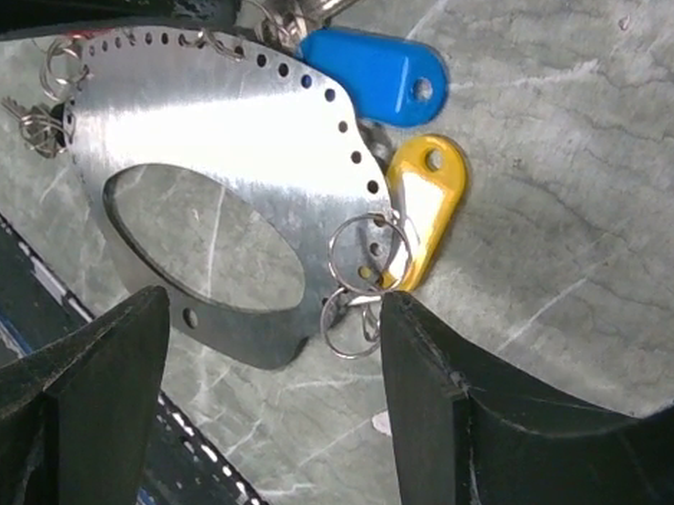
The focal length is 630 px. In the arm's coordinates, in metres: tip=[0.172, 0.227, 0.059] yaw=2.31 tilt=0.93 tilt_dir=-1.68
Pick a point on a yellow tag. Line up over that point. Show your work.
Yellow tag: pixel (428, 174)
Where the gripper would land: (388, 259)
Offset right in the picture ≈ 0.013 m
Offset up in the picture ≈ 0.026 m
Picture right, in the arm's axes = (cos(yaw), sin(yaw)) = (cos(2.31), sin(2.31)) = (-0.674, 0.739)
Picture up, in the arm's axes = (-sin(yaw), cos(yaw)) = (-0.739, -0.674)
Move = offset right × picture right + offset up × picture up = 0.013 × (-0.674, 0.739) + 0.026 × (-0.739, -0.674) = (-0.028, -0.008) m
Goal = tip + move = (0.172, 0.227) + (-0.028, -0.008) = (0.144, 0.219) m
Length of the move = √((-0.028)² + (-0.008)²) = 0.029 m
Lined up before the move (within 0.02 m)? 0.029 ≥ 0.02, so no
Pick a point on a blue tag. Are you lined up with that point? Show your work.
Blue tag: pixel (391, 74)
Where the gripper would land: (388, 259)
Offset right in the picture ≈ 0.003 m
Offset up in the picture ≈ 0.053 m
Picture right, in the arm's axes = (cos(yaw), sin(yaw)) = (cos(2.31), sin(2.31)) = (-0.674, 0.739)
Picture up, in the arm's axes = (-sin(yaw), cos(yaw)) = (-0.739, -0.674)
Move = offset right × picture right + offset up × picture up = 0.003 × (-0.674, 0.739) + 0.053 × (-0.739, -0.674) = (-0.041, -0.034) m
Goal = tip + move = (0.172, 0.227) + (-0.041, -0.034) = (0.131, 0.193) m
Length of the move = √((-0.041)² + (-0.034)²) = 0.053 m
Lined up (within 0.02 m)? 0.053 ≥ 0.02, so no
